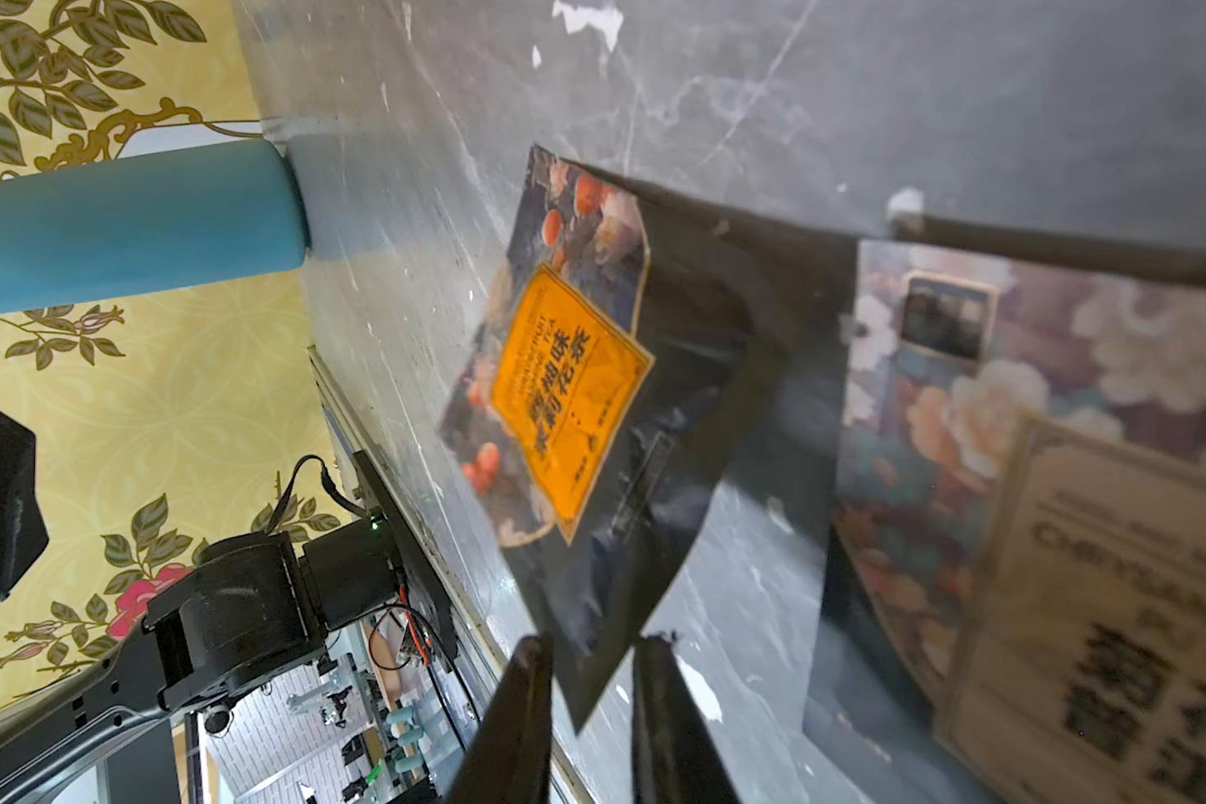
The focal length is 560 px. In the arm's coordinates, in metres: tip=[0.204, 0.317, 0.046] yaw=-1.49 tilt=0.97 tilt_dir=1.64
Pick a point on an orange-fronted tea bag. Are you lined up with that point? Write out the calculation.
Orange-fronted tea bag: at (572, 398)
Going straight down, the gripper lands at: (735, 565)
Offset right in the image ≈ -0.018 m
Offset up in the image ≈ 0.038 m
Image right, in the arm's axes = (cos(yaw), sin(yaw)) = (cos(-1.49), sin(-1.49)) = (0.081, -0.997)
Image up, in the arm's axes = (-sin(yaw), cos(yaw)) = (0.997, 0.081)
Move = offset right × image right + offset up × image up = -0.018 × (0.081, -0.997) + 0.038 × (0.997, 0.081) = (0.036, 0.021) m
Target = tip + move = (0.204, 0.317) + (0.036, 0.021) = (0.240, 0.338) m
Length of the move = √(0.036² + 0.021²) = 0.042 m
Lined up (within 0.02 m)? 0.042 ≥ 0.02, so no
